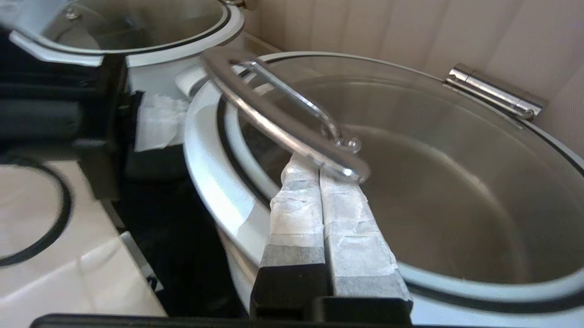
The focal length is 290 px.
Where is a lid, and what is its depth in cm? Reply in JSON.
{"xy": [112, 25], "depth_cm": 53.9}
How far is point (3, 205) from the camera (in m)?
0.34
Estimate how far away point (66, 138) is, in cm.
16.3
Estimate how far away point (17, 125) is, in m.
0.16
